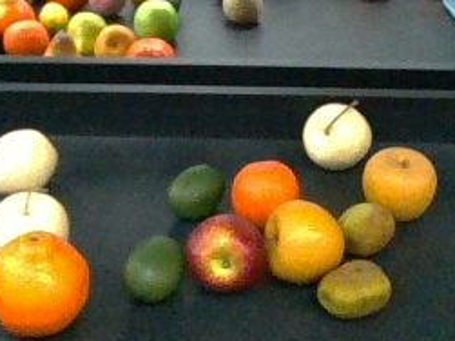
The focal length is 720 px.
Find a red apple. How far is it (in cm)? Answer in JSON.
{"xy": [227, 260], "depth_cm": 71.4}
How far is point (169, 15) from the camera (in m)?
1.46
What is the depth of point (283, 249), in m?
0.73
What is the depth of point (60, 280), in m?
0.66
